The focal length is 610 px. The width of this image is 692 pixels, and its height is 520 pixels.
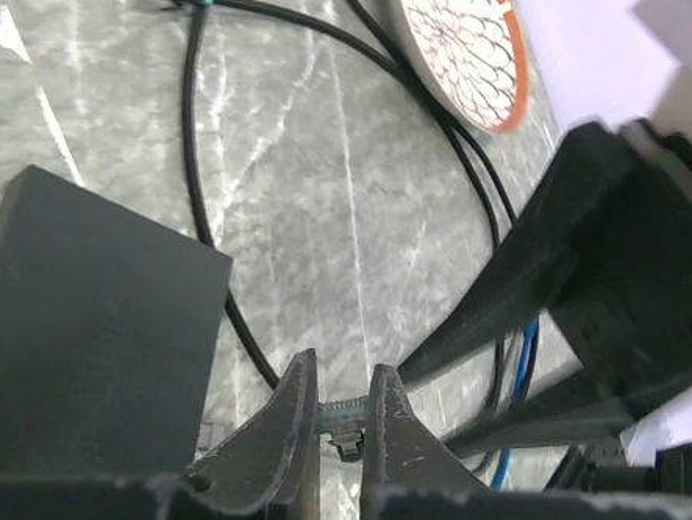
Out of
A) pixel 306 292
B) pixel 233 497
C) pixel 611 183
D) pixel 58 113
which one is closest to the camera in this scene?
pixel 233 497

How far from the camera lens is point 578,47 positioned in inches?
29.20

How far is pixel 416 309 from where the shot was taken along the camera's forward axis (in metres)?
0.45

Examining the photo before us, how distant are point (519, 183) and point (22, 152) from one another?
0.47 meters

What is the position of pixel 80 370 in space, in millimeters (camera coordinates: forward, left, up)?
(242, 104, -44)

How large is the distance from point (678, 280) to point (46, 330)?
0.720 ft

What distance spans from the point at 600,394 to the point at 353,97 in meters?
0.32

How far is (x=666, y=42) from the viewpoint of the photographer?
0.433 ft

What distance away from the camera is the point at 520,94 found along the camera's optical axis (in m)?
0.59

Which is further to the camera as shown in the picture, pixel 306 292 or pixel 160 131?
pixel 306 292

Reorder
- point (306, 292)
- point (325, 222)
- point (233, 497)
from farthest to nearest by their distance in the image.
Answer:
1. point (325, 222)
2. point (306, 292)
3. point (233, 497)

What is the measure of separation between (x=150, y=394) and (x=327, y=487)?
0.20m

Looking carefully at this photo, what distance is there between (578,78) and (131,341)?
0.67m

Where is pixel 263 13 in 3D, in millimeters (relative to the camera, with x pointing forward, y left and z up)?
(399, 52, 155)

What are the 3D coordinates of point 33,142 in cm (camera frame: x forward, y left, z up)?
(27.7, 13.6, 5.1)

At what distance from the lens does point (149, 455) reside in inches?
9.99

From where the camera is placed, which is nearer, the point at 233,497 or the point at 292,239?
the point at 233,497

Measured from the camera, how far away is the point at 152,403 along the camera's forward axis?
10.25 inches

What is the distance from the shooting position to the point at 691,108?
6.51 inches

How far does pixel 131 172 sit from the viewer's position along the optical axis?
308 mm

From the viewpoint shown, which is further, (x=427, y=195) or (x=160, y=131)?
(x=427, y=195)

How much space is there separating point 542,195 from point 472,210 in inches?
14.07

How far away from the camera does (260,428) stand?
9.7 centimetres
